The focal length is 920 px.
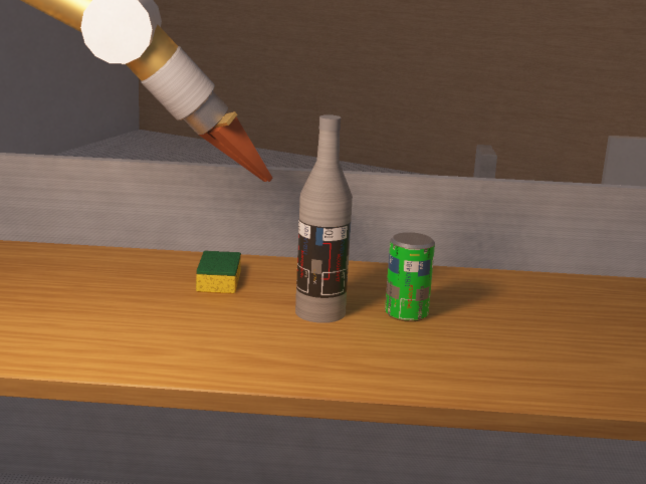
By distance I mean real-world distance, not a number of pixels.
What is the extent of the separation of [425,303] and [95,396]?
505 mm

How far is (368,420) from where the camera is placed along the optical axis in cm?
116.0

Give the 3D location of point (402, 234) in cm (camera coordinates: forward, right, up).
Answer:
(139.2, 11.9, 1.1)

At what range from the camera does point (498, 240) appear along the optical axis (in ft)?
5.978

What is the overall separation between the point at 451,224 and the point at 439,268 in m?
0.225

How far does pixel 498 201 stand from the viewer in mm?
1796

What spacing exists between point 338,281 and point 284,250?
50.2 cm

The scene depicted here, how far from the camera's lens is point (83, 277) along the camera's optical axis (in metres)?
1.489

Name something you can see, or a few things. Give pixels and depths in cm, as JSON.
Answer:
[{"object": "sponge", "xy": [218, 272], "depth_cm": 144.3}, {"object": "can", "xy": [409, 276], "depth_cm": 136.0}, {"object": "bottle", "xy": [324, 232], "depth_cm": 132.2}]

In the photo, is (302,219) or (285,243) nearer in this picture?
(302,219)

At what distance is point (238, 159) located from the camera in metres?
1.324

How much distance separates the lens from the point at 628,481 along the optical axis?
1.987 m

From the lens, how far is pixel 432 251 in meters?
1.364

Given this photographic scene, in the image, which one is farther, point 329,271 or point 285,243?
point 285,243

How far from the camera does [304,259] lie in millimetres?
1347

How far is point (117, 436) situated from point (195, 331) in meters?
0.794

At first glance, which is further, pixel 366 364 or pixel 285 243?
pixel 285 243

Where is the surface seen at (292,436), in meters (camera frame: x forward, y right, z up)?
(1.984, -0.065, -0.418)
